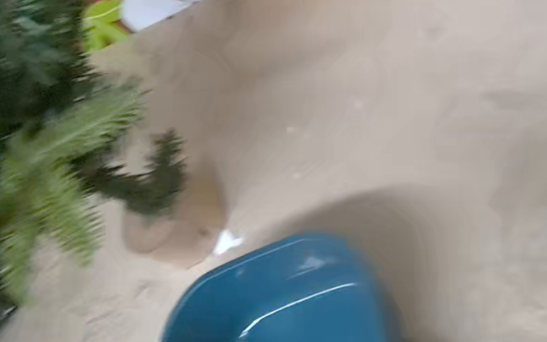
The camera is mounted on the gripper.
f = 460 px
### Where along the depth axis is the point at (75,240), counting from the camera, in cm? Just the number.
20.8

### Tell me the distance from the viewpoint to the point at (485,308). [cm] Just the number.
26.8

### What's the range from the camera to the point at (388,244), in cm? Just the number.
32.6

